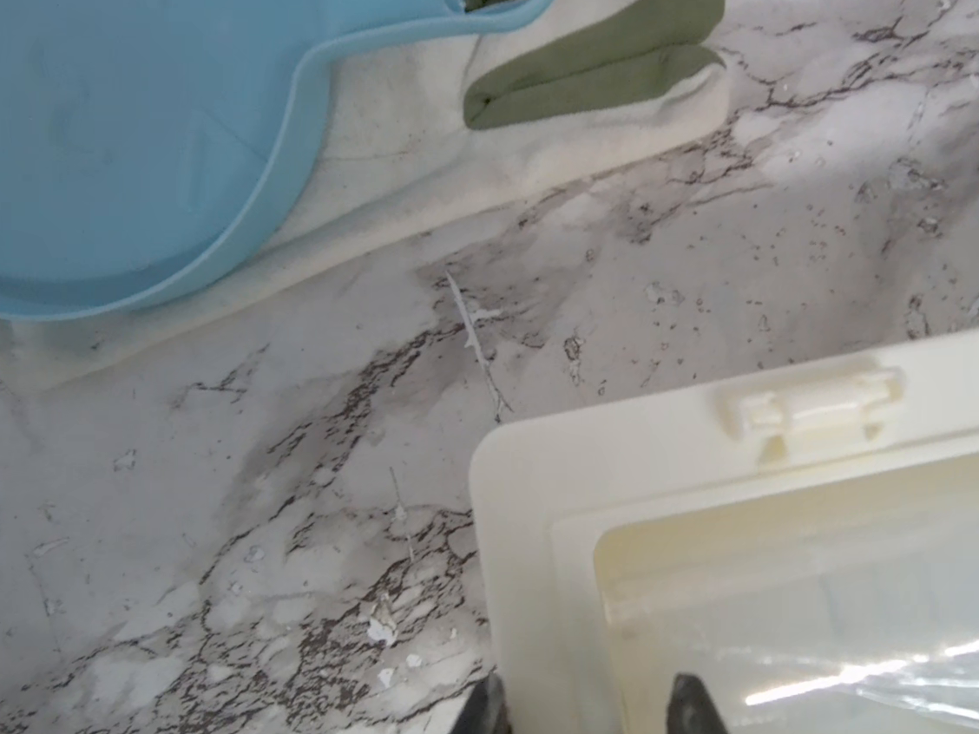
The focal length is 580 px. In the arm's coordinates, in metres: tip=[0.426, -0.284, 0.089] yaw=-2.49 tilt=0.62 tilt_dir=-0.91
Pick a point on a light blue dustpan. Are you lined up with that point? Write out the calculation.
Light blue dustpan: at (112, 85)
Spot straight below the gripper: (575, 702)
Error right in the image ≈ -0.144 m
Error up in the image ≈ 0.146 m
Image right, in the arm's axes = (cos(yaw), sin(yaw)) = (cos(-2.49), sin(-2.49)) = (-0.795, -0.606)
Image up, in the arm's axes = (-sin(yaw), cos(yaw)) = (0.606, -0.795)
Move = error right × image right + error up × image up = -0.144 × (-0.795, -0.606) + 0.146 × (0.606, -0.795) = (0.203, -0.029) m
Goal = tip + move = (0.426, -0.284) + (0.203, -0.029) = (0.629, -0.313) m
Length of the move = √(0.203² + (-0.029)²) = 0.205 m
Lined up (within 0.02 m)? 0.205 ≥ 0.02, so no
